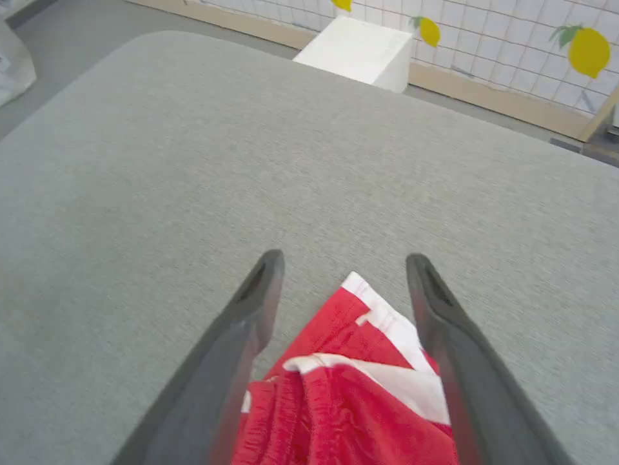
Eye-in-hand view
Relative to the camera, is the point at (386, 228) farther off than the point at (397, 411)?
yes
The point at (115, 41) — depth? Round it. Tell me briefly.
Roughly 124 centimeters from the viewpoint.
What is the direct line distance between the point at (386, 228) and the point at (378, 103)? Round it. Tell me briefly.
It's about 17 centimeters.
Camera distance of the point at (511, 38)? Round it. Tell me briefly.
63 centimeters.
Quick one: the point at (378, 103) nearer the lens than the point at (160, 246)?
no
